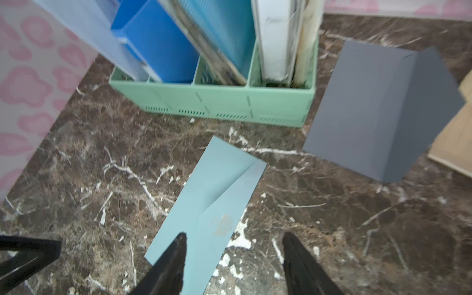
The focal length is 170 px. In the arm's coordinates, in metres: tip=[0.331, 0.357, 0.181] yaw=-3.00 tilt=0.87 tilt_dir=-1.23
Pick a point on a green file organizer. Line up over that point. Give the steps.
Green file organizer: at (253, 102)
Spot straight below the gripper: (259, 228)
Offset right in the picture ≈ 0.004 m
Offset up in the picture ≈ 0.160 m
Picture right, in the arm's axes = (cos(yaw), sin(yaw)) = (cos(-3.00), sin(-3.00)) = (-0.990, -0.141)
Picture up, in the arm's axes = (-sin(yaw), cos(yaw)) = (0.141, -0.990)
Move = offset right × picture right + offset up × picture up = 0.004 × (-0.990, -0.141) + 0.160 × (0.141, -0.990) = (0.019, -0.159) m
New position = tip + move = (0.331, 0.357) + (0.019, -0.159) = (0.350, 0.198) m
Length of the move = √(0.019² + (-0.159)²) = 0.160 m
Lined up before the move (within 0.02 m)? 0.160 ≥ 0.02, so no
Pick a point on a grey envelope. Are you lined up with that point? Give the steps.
Grey envelope: at (392, 98)
Spot straight below the gripper: (259, 228)
Offset right in the picture ≈ 0.216 m
Offset up in the picture ≈ 0.179 m
Picture right, in the arm's axes = (cos(yaw), sin(yaw)) = (cos(-3.00), sin(-3.00)) = (-0.990, -0.141)
Picture up, in the arm's axes = (-sin(yaw), cos(yaw)) = (0.141, -0.990)
Move = offset right × picture right + offset up × picture up = 0.216 × (-0.990, -0.141) + 0.179 × (0.141, -0.990) = (-0.189, -0.208) m
New position = tip + move = (0.331, 0.357) + (-0.189, -0.208) = (0.142, 0.149) m
Length of the move = √((-0.189)² + (-0.208)²) = 0.281 m
Lined up (within 0.02 m)? 0.281 ≥ 0.02, so no
